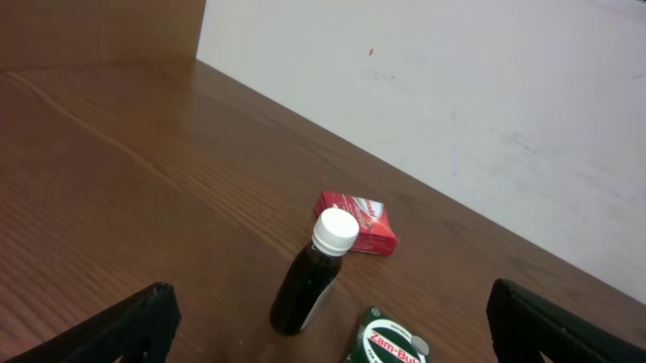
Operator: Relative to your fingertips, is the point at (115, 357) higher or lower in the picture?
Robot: In the picture, the point at (115, 357) appears lower than the fingertips.
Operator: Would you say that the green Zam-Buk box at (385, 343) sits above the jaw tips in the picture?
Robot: No.
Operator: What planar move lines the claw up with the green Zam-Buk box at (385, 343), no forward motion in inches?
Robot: Approximately 1.9 inches to the right and 6.3 inches down.
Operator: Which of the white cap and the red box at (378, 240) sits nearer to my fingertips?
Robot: Closest is the white cap.
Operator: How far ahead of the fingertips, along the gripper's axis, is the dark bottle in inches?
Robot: About 4.3 inches.
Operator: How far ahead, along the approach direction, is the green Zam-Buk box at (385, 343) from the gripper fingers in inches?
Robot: 4.3 inches along the approach axis.
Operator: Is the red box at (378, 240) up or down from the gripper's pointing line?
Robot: To aim directly at the red box at (378, 240), the end effector must shift, in its own frame, down.
